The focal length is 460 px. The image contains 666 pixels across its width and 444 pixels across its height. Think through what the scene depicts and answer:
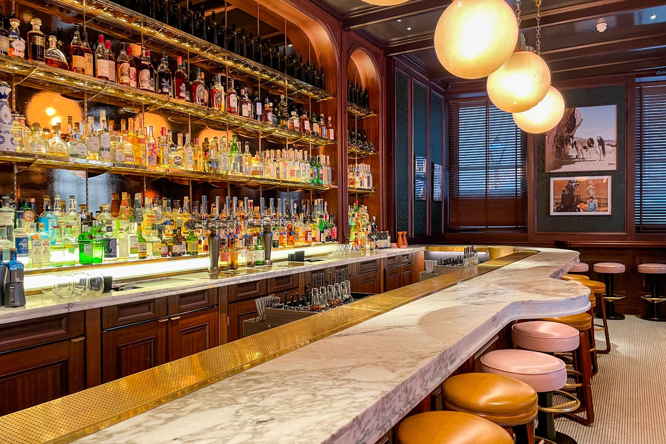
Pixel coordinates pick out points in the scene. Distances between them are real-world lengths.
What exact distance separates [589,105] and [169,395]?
24.7 ft

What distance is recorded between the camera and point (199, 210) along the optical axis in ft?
12.9

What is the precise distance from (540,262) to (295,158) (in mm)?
2497

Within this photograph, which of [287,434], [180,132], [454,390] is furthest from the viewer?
[180,132]

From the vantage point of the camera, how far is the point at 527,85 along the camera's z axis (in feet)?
8.62

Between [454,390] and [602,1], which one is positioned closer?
[454,390]

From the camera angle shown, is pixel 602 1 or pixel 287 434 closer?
pixel 287 434

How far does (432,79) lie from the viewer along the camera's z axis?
22.9 feet

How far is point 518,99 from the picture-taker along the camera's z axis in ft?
8.71

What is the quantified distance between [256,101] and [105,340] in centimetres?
263

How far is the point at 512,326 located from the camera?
253cm

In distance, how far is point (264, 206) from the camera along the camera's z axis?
4488 millimetres

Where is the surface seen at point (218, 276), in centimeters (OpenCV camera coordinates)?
(-79, 37, 316)

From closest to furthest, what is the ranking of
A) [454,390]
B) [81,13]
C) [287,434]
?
[287,434]
[454,390]
[81,13]

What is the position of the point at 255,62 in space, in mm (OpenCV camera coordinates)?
(-676, -1396, 4031)

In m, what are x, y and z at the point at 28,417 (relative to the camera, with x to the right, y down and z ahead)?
(-0.57, 0.37, 0.87)

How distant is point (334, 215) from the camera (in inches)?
205

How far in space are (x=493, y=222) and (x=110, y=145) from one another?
6.03m

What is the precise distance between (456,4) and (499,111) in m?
5.68

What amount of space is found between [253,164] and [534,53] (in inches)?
96.8

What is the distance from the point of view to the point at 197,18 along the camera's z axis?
3721 millimetres

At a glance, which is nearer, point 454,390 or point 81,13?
point 454,390

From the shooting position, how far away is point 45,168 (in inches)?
114
